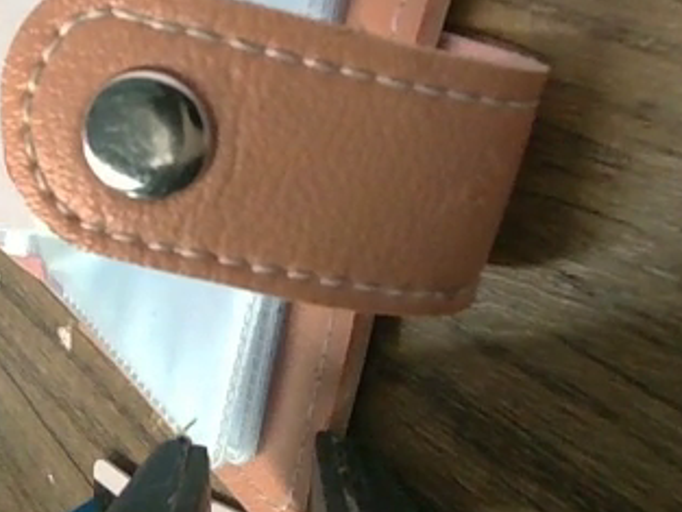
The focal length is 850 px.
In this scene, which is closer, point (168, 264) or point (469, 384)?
point (168, 264)

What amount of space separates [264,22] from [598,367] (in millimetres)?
41

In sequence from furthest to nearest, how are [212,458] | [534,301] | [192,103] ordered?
[212,458], [534,301], [192,103]

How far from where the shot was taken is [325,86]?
0.200ft

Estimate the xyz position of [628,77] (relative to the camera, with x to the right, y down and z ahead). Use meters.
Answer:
(0.023, -0.015, 0.071)

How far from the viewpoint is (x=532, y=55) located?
0.077m

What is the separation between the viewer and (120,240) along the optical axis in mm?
62

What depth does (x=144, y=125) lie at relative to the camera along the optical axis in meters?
0.059

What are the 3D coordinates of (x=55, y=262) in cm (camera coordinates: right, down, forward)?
(-4.6, 0.1, 13.2)

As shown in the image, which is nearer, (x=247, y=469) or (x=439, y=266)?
(x=439, y=266)

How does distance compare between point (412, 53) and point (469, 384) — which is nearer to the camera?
point (412, 53)

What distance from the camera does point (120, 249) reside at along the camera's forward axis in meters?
0.062

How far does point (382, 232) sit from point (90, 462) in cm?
10.3

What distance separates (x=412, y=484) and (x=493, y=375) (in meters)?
0.017

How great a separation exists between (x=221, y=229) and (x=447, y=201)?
1.8 cm

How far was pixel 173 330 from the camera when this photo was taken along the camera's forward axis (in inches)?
4.27

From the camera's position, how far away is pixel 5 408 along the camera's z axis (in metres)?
0.175

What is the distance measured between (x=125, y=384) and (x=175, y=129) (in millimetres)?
87

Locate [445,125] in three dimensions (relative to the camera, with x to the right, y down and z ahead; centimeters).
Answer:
(0.8, -1.0, 6.4)

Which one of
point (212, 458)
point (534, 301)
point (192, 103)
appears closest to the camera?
point (192, 103)

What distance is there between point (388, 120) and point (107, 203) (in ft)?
0.071

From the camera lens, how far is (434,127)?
2.52 inches

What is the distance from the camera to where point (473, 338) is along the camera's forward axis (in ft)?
0.280
